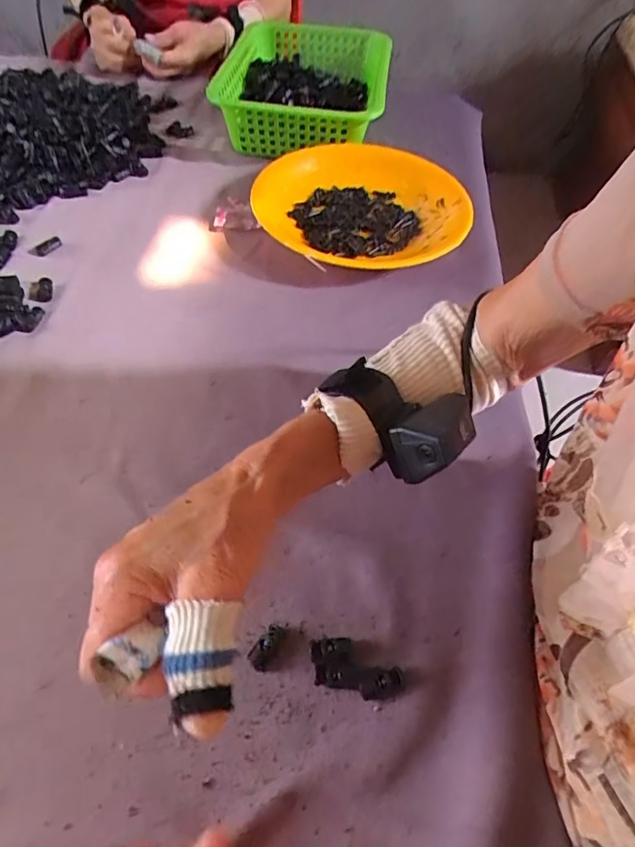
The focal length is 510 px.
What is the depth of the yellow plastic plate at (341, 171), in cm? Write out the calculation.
Edges: (250, 206), (473, 206)
Real size ~ 26.4 cm
Apparent size = 473 - 250 = 223 px
Depth = focal length * real size / apparent size = 510 * 26.4 / 223 = 60.4 cm
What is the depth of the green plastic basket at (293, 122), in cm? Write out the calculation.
Edges: (206, 90), (387, 90)
Real size ~ 26.4 cm
Apparent size = 387 - 206 = 181 px
Depth = focal length * real size / apparent size = 510 * 26.4 / 181 = 74.4 cm
